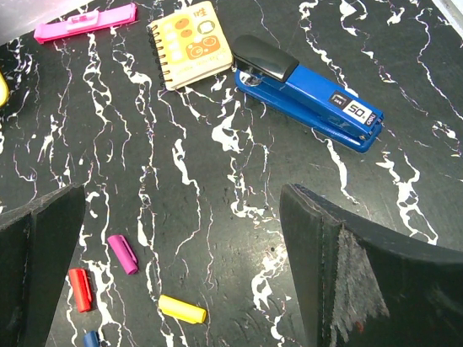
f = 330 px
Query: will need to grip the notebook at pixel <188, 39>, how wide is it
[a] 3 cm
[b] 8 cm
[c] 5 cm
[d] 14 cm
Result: b
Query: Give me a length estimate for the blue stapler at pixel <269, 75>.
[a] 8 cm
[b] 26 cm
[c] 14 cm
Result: c
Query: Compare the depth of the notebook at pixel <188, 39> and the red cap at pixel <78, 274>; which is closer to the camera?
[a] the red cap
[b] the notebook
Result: a
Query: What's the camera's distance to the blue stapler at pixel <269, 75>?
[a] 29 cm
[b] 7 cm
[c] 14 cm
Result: a
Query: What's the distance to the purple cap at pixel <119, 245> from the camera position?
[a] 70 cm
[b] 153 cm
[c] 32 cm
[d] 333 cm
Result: c
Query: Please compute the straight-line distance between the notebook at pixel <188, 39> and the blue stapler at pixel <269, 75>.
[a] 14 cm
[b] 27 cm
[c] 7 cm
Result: a
